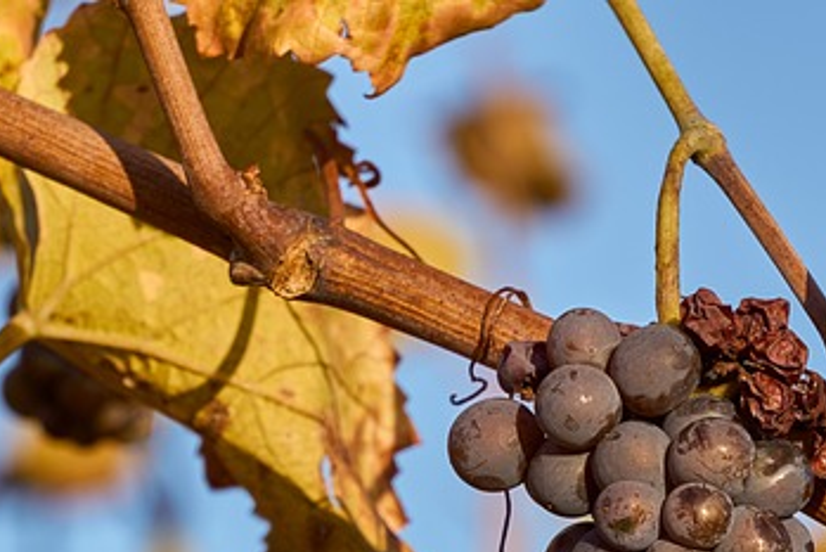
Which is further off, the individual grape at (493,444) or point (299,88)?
point (299,88)
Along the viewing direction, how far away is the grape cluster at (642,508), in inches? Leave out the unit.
17.5
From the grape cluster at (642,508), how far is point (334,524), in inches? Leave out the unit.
7.2
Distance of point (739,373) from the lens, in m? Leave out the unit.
0.450
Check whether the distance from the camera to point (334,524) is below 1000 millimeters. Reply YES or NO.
YES
